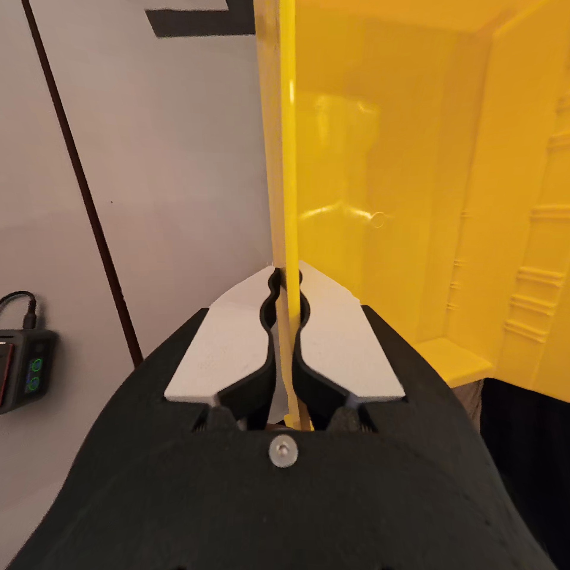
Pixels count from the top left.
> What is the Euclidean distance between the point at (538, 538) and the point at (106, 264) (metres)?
roughly 0.621 metres
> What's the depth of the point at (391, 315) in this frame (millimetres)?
roughly 224 millimetres
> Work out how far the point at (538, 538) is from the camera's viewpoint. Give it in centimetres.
roughly 28.7 centimetres
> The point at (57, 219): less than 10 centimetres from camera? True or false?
false
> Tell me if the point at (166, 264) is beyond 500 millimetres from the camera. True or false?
false
